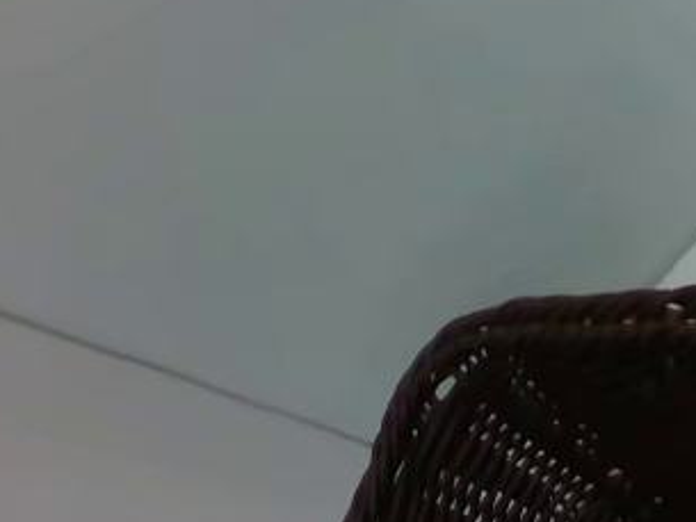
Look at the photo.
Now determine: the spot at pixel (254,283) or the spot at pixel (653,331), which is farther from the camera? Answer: the spot at pixel (254,283)
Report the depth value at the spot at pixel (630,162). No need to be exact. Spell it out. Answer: fifty-two centimetres
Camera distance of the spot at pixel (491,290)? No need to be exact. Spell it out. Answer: fifty-five centimetres
